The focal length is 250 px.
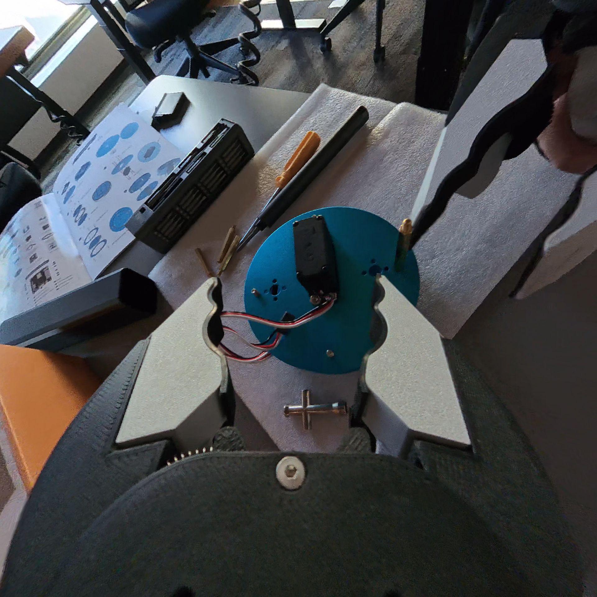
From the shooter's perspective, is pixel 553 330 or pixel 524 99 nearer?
pixel 524 99

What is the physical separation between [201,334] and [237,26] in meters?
2.889

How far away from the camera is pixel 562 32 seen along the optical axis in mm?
113

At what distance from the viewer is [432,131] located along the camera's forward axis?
23.3 cm

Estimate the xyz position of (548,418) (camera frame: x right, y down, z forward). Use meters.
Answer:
(0.145, 0.069, 0.146)

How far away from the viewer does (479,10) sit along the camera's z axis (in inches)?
30.31

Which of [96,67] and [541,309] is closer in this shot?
[541,309]

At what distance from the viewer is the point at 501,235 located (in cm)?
18.4

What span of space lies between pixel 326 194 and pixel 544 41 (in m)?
0.159

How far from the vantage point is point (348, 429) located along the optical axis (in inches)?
6.84

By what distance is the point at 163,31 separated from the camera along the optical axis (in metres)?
1.327

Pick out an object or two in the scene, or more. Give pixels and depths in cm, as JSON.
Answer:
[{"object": "black bit case", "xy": [193, 190], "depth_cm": 28.3}, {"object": "bench", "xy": [245, 106], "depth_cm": 35.3}, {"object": "black servo block", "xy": [315, 255], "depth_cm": 14.5}, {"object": "small metal cross wrench", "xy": [315, 410], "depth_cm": 17.6}, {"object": "open printed booklet", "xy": [84, 193], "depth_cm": 39.6}, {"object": "black screwdriver", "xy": [310, 171], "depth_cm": 25.0}]

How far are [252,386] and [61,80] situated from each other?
3.364m

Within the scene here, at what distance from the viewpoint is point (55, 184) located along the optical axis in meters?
0.451

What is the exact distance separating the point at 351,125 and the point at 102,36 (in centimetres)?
337.7

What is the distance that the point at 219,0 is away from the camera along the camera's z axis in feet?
7.377

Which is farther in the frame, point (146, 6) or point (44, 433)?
point (146, 6)

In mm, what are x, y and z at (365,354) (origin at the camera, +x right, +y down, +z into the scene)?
(40, 33, 149)
